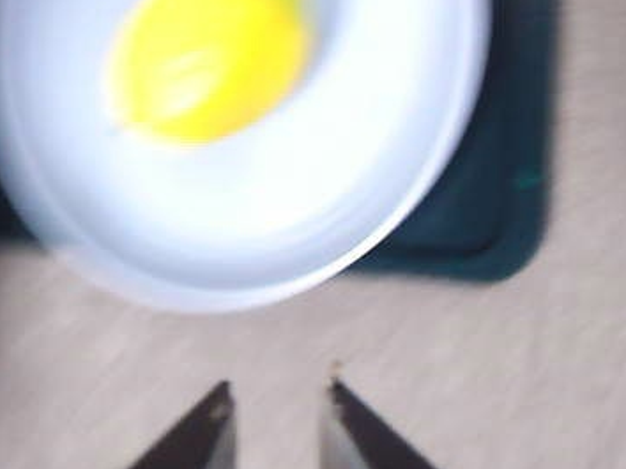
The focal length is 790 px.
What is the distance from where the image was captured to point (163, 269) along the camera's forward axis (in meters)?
0.301

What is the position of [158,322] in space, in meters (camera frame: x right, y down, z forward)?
(-0.065, 0.037, 0.329)

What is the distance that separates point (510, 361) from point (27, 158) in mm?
202

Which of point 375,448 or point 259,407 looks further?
point 259,407

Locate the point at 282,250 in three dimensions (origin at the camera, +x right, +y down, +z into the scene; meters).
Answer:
(-0.012, 0.006, 0.296)

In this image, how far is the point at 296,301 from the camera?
0.308 m

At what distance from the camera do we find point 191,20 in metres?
0.256

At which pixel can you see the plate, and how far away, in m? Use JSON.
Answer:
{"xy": [389, 160], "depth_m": 0.282}

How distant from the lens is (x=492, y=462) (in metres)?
0.284

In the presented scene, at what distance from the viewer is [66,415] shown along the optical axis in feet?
1.130

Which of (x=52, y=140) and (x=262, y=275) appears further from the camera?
(x=52, y=140)

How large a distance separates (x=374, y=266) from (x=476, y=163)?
0.052m

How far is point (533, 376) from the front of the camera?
0.915 feet

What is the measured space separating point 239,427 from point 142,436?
46 millimetres

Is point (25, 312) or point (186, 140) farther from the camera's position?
point (25, 312)

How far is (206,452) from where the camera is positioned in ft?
0.330

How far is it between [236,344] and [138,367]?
1.85 inches

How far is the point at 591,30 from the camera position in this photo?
0.274 m
